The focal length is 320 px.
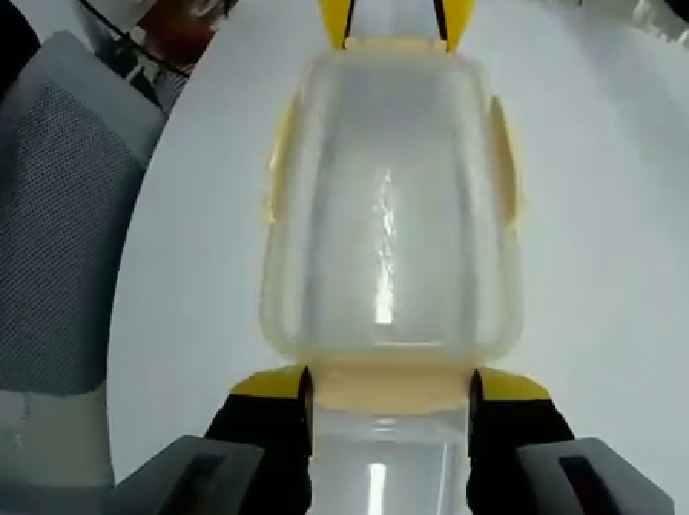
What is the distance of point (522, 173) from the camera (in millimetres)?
219

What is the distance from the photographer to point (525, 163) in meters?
0.222

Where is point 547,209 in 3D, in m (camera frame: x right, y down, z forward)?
(0.152, -0.034, 0.209)

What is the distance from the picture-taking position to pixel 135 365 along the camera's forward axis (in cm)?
21.2

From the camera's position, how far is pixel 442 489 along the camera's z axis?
0.164 meters

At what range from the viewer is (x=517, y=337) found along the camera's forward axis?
0.185m

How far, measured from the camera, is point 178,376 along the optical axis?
207 mm

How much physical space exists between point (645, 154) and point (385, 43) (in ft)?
0.935

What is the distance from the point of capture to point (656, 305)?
17.2 cm

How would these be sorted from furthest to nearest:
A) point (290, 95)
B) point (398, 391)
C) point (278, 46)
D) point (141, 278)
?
1. point (278, 46)
2. point (290, 95)
3. point (141, 278)
4. point (398, 391)

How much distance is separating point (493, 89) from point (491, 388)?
0.877 feet

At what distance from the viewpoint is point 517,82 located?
0.248m

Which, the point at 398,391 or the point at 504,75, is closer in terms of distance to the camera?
the point at 398,391

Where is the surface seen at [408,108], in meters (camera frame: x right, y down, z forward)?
(0.040, -0.097, 0.192)

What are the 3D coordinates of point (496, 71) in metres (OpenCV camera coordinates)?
(0.145, -0.182, 0.255)

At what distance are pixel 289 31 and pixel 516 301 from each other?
1.174ft

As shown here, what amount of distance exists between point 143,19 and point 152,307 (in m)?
0.564

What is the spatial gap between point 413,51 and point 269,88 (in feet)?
0.527

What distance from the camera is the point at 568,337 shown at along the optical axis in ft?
0.593

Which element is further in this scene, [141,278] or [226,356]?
[141,278]

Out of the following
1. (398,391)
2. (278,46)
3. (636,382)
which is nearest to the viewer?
(398,391)

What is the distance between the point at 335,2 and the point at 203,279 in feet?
0.676

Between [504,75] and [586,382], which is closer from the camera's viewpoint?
[586,382]
